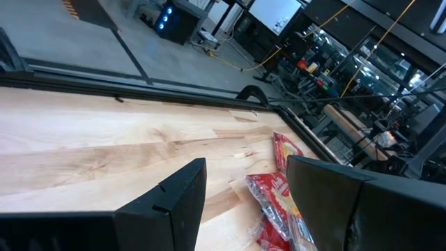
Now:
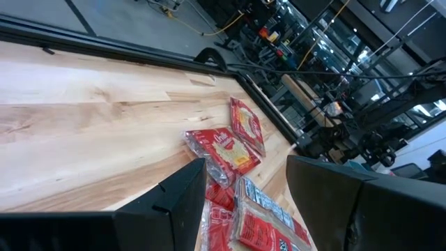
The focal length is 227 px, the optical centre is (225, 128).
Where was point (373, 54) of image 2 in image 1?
[429, 77]
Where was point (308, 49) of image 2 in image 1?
[350, 77]
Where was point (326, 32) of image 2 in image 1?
[369, 59]
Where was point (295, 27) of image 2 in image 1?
[334, 56]
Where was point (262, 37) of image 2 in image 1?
[300, 69]
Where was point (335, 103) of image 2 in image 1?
[387, 133]
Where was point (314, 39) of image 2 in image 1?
[356, 66]
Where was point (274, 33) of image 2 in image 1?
[313, 63]
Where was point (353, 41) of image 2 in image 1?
[402, 66]
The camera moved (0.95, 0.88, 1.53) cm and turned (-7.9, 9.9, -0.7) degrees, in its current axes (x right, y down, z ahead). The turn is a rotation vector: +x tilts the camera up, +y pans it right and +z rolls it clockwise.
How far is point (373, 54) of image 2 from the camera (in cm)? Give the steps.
In image 1: (429, 77)
Lens distortion: small
With the camera's turn undone = (429, 77) rotated by (7.9, -9.9, 0.7) degrees = (374, 54)
Disparity in x = 374 - 373 = 1 px, too small to triangulate
Depth ≈ 344.6 cm
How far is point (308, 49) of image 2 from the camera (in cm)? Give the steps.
In image 1: (350, 77)
Lens distortion: small
With the camera's turn undone = (350, 77) rotated by (7.9, -9.9, 0.7) degrees = (307, 49)
Disparity in x = 307 - 308 = -1 px, too small to triangulate
Depth ≈ 347.4 cm
